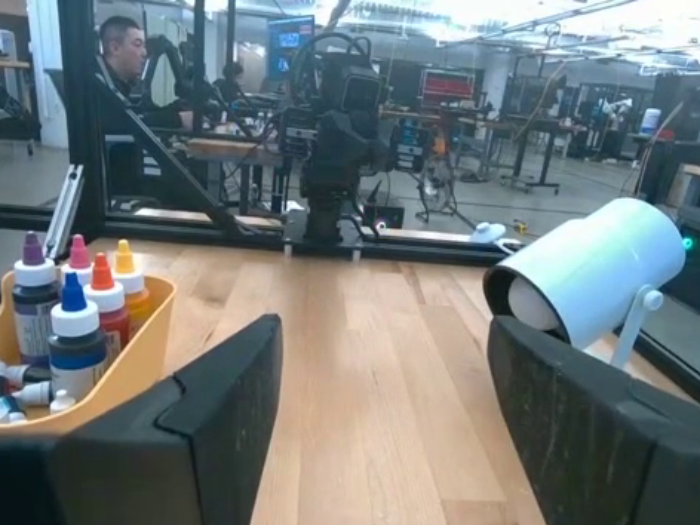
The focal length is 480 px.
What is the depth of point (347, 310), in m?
0.575
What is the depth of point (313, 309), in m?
0.570
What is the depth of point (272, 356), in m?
0.096
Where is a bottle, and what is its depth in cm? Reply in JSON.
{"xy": [34, 269], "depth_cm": 36.0}
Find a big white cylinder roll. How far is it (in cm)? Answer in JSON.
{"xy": [614, 251], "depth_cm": 41.4}
